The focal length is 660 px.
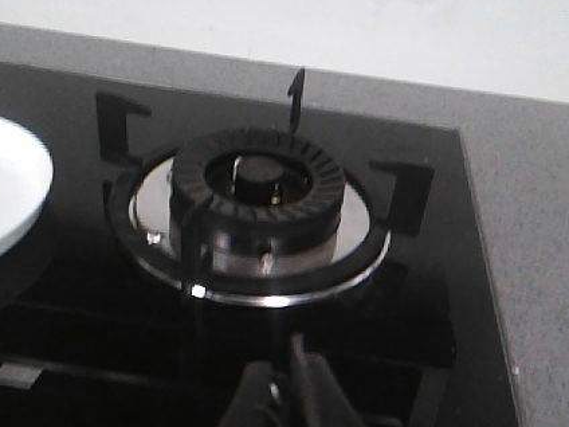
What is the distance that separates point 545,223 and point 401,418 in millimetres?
231

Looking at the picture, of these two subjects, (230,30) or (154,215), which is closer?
(154,215)

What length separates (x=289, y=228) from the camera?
1.241ft

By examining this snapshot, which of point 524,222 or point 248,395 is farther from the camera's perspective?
point 524,222

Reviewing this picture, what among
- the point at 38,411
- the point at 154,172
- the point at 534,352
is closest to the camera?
the point at 38,411

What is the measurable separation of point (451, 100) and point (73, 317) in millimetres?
432

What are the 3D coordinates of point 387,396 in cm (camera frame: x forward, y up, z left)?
(31.9, -8.9, -5.0)

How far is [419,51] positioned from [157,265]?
38.9 centimetres

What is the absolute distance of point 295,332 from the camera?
1.147ft

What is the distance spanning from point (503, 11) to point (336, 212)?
12.77 inches

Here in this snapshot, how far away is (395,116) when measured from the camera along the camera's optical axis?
1.953 ft

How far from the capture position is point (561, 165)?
55.1 cm

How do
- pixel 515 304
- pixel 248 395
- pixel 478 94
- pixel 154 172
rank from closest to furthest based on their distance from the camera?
pixel 248 395, pixel 515 304, pixel 154 172, pixel 478 94

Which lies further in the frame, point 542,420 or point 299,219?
point 299,219

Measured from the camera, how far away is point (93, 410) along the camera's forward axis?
29.4cm

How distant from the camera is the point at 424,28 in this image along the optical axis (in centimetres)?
63.2

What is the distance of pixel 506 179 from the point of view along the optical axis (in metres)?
0.52

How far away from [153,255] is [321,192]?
10.9 centimetres

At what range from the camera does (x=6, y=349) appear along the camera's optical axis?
31.8 centimetres

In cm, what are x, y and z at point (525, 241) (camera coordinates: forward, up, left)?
(45.5, -1.9, -16.4)

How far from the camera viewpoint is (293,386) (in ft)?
0.33

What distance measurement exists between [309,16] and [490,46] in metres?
0.17

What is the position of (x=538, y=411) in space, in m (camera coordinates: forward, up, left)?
(0.332, -0.099, -0.127)
